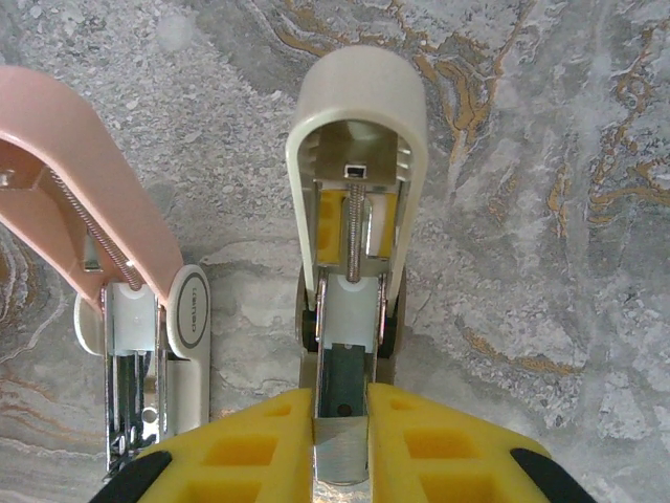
The z-distance from the camera to the spot at (195, 38) is 5.1 inches.
The spot at (521, 408) sits 4.8 inches from the camera.
How much farther the spot at (623, 246) is than the spot at (99, 210) from the camera: 1.8 inches.
Relative to the camera, the spot at (525, 289) sits at a depth of 4.8 inches.
The range from the camera to the spot at (597, 256) is 4.8 inches.
In camera coordinates, the spot at (649, 193) has a depth of 4.7 inches.
